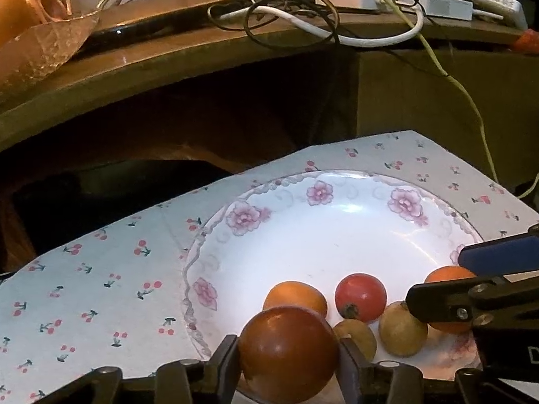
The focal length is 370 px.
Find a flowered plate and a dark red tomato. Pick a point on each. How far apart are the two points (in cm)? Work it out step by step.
Flowered plate: at (335, 221), depth ≈ 26.7 cm
Dark red tomato: at (289, 354), depth ≈ 13.3 cm
Gap across the image ≈ 6.9 cm
Depth gap = 26.7 − 13.3 = 13.4 cm
Distance = √(gap across the image² + depth gap²) = √(6.9² + 13.4²) = 15.1 cm
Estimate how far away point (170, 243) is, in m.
0.277
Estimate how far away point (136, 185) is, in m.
0.364
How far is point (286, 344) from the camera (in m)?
0.134
